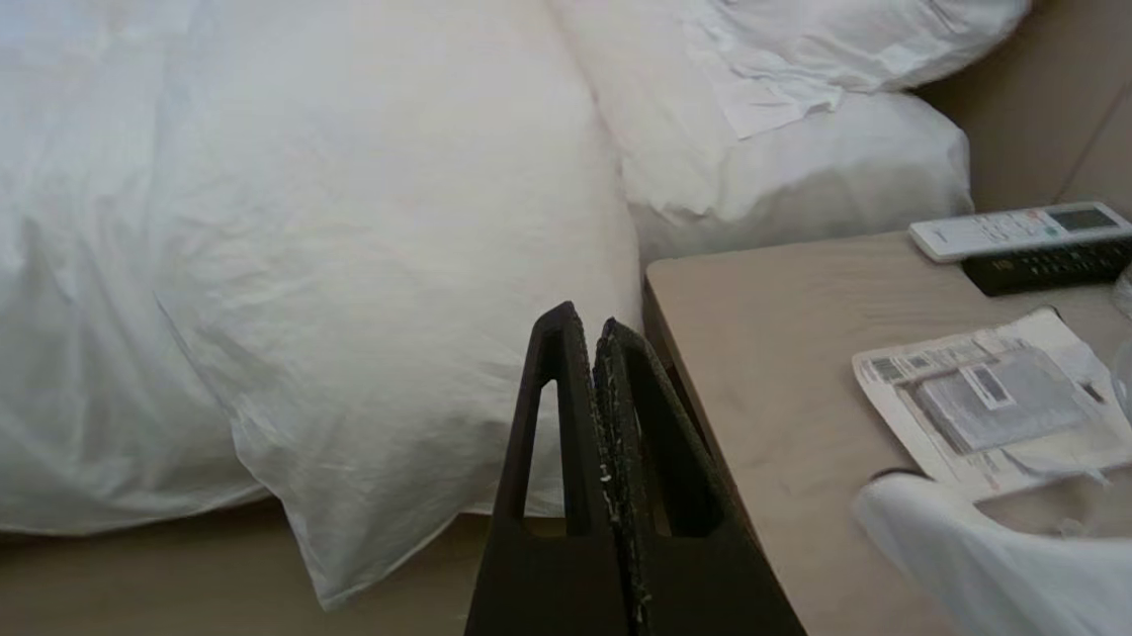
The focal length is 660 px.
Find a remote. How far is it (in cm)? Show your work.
Location: (954, 239)
Edges: (917, 244), (1120, 216)
Size in the image = √((1120 − 917)² + (244 − 216)²) = 205 px
True size ≈ 19.8 cm
Distance from the camera = focal length × true size / size in the image = 660 × 19.8 / 205 = 63.7 cm
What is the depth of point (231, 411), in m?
0.60
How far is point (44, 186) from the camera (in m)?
0.57
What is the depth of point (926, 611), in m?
0.38
